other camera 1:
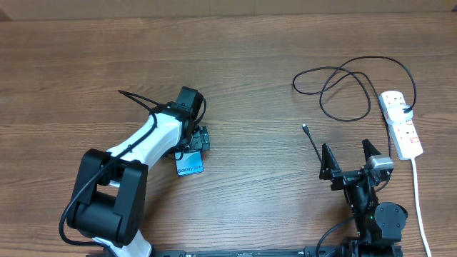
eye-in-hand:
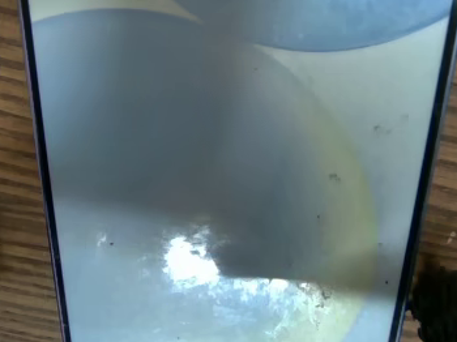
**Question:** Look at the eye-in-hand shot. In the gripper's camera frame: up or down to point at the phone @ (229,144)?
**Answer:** Up.

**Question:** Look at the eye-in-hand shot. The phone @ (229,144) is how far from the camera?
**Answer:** 8.3 cm.

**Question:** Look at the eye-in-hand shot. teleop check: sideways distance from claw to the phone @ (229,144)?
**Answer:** 0.8 cm right.

